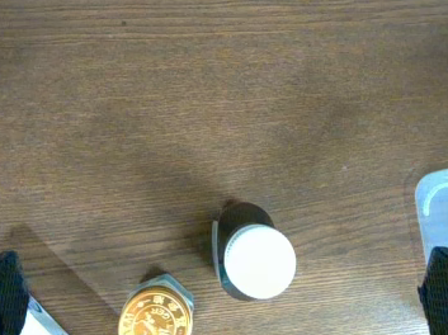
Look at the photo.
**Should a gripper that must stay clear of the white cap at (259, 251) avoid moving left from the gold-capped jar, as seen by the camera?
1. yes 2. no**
2. no

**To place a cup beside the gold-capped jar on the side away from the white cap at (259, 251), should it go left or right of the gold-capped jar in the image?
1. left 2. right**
1. left

